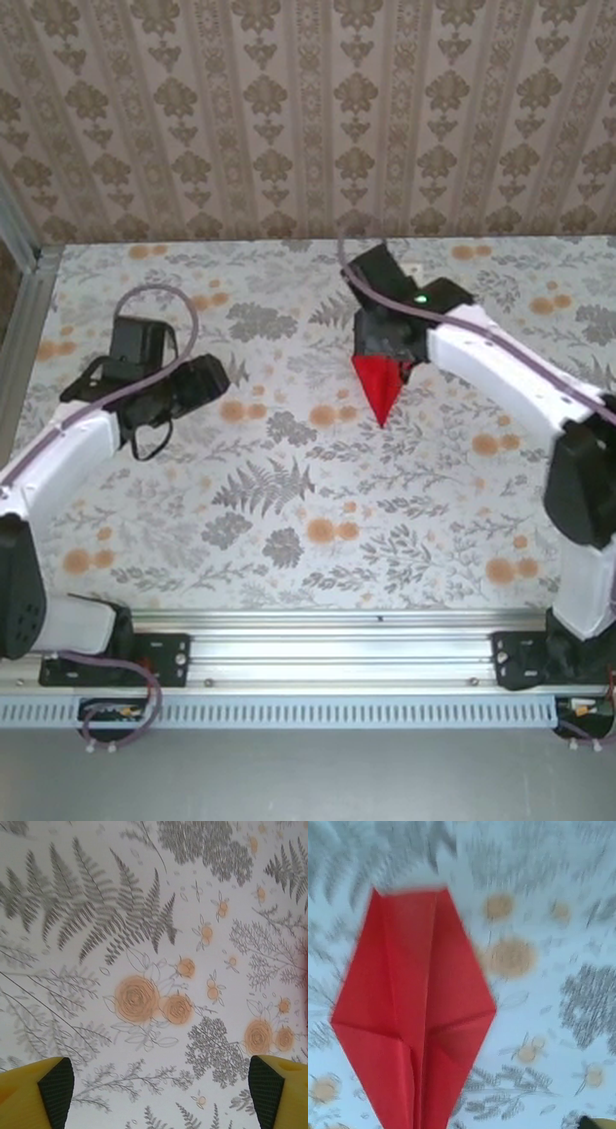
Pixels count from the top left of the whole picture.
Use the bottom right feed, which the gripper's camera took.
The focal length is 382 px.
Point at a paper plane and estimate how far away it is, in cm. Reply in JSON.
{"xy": [414, 1018], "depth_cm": 23.8}
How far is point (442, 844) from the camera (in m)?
0.283
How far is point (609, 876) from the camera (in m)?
0.281
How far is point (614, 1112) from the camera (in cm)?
25.2
